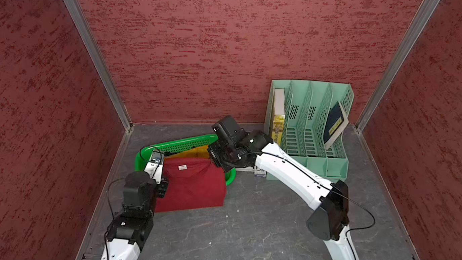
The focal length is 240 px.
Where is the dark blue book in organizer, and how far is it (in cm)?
(337, 120), 104.0 cm
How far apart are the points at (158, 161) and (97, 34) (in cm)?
62.9
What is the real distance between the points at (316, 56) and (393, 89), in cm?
36.7
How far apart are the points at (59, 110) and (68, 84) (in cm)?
10.6
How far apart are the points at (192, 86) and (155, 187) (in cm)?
57.1
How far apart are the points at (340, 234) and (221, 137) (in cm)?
38.1
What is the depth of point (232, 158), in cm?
69.8
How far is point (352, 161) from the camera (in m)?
1.105
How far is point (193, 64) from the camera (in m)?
1.008
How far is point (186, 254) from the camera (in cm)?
83.7
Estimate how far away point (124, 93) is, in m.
1.129
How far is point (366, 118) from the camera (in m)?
1.221
